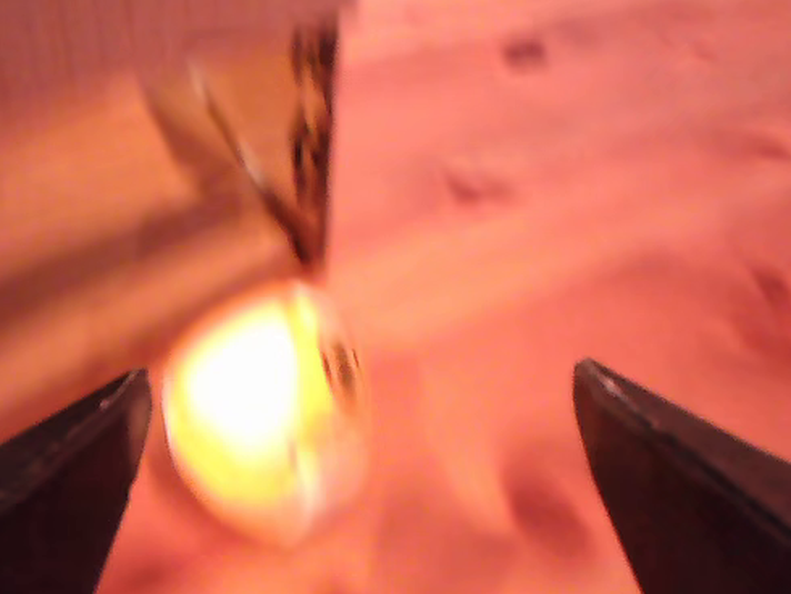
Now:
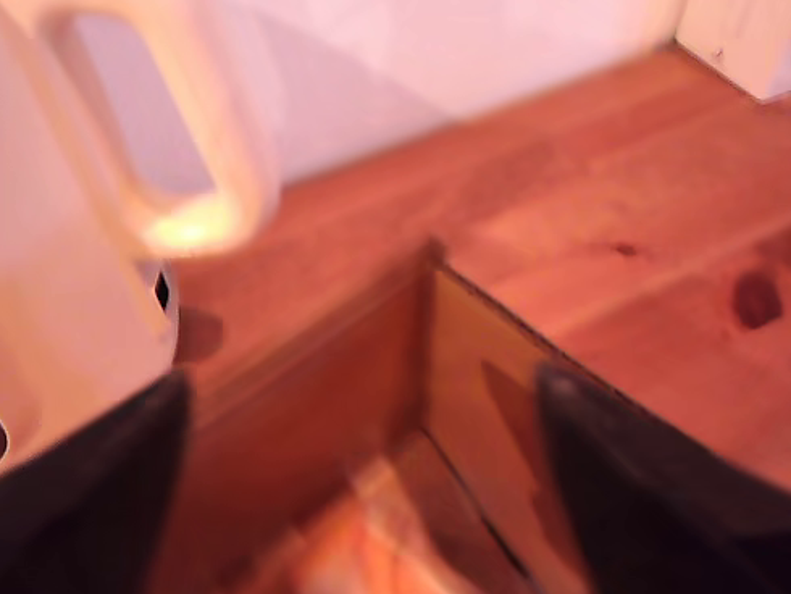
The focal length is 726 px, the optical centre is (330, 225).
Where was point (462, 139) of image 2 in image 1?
out of view
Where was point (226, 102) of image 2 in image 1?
out of view
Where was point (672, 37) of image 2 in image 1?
out of view
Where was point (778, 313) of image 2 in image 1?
[545, 65]
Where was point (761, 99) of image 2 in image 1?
out of view
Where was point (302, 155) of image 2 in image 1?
out of view
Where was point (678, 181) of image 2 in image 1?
out of view
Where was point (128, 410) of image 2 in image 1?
on the gripper
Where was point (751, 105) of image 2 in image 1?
out of view
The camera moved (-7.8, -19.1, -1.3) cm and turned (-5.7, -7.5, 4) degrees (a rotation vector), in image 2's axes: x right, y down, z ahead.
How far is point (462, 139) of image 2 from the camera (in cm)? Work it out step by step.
Same point in image 1: out of view, so can't triangulate
Depth ~ 52.2 cm
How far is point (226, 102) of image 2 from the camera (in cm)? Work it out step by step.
Same point in image 1: out of view, so can't triangulate
Depth ~ 23.2 cm
